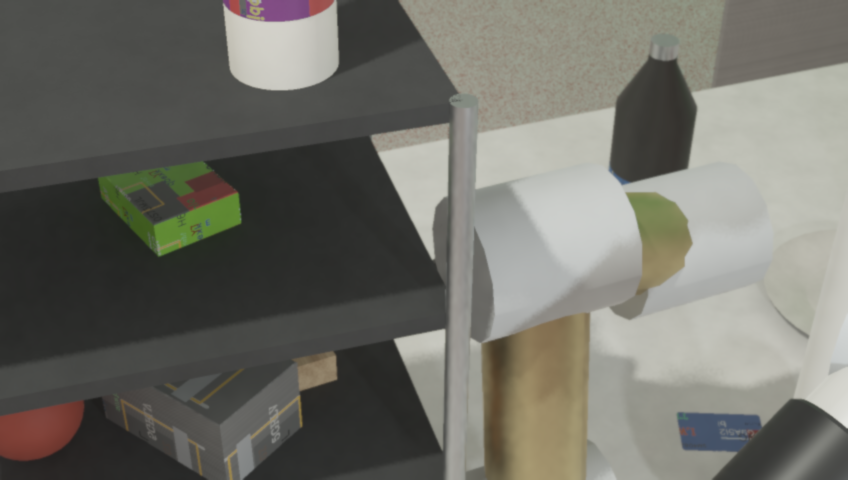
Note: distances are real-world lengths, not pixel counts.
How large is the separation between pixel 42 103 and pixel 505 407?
39.1 cm

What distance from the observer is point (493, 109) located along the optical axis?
10.607 feet

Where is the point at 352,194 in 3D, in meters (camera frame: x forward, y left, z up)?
(0.842, 0.048, 0.031)

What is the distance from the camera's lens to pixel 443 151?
5.613ft

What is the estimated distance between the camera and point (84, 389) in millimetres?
695

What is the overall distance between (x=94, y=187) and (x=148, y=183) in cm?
6.2

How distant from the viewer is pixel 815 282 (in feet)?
4.84

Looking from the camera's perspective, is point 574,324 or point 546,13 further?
point 546,13

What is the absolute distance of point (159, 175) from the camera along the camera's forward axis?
81.3 cm

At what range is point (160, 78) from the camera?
676 millimetres

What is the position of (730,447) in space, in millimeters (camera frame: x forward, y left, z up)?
(1264, -310, -210)

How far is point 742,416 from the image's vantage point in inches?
51.16

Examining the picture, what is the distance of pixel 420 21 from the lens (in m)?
3.63

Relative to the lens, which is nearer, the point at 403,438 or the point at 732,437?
the point at 403,438

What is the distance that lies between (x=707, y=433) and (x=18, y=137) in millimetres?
856

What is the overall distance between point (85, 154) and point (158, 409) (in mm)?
256

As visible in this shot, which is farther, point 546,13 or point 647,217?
point 546,13

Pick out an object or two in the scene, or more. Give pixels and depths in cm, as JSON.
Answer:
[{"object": "card", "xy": [716, 431], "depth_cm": 128.2}]
